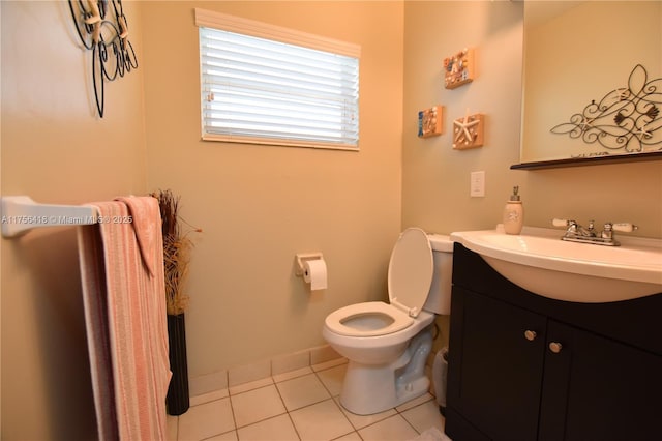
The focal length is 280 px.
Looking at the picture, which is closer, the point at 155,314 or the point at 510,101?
the point at 155,314

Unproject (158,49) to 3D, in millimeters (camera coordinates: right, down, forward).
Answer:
(-861, -856, 1402)

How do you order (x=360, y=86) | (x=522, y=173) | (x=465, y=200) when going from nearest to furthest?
1. (x=522, y=173)
2. (x=465, y=200)
3. (x=360, y=86)

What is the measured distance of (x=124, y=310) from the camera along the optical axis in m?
0.55

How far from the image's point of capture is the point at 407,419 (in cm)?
140

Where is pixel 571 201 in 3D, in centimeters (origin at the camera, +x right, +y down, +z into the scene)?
(97, -8, 113)

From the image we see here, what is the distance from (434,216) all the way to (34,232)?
1703 millimetres

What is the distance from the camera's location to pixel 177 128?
4.79 ft

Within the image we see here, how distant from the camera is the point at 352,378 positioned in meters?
1.46

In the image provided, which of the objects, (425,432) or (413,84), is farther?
(413,84)

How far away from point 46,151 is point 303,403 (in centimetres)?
154

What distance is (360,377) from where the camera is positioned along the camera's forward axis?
56.7 inches

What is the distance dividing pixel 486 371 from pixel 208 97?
5.94 feet

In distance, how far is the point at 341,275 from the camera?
6.16 feet

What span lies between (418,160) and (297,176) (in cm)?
80

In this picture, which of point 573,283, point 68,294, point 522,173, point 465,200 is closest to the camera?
point 68,294

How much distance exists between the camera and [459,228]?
1578mm

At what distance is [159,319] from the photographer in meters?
0.88

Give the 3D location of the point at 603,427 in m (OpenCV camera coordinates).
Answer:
(0.73, 0.55, 0.75)

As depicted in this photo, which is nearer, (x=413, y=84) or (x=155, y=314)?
(x=155, y=314)

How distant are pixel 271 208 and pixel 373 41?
1291 mm

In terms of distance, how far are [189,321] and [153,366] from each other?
90cm

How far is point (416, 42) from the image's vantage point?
182cm
